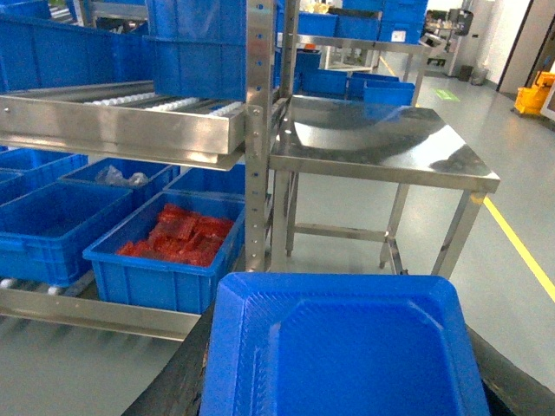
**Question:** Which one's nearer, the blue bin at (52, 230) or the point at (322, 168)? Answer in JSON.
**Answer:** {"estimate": "point at (322, 168)"}

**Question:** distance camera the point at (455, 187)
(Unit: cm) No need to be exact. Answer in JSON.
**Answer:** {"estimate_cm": 83}

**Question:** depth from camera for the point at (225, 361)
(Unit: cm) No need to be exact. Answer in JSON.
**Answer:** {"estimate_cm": 6}

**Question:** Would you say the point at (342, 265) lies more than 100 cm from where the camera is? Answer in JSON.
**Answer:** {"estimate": true}

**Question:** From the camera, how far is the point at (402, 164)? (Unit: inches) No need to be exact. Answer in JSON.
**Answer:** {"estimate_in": 34}

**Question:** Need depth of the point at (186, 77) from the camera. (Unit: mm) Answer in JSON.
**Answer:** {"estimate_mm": 1074}

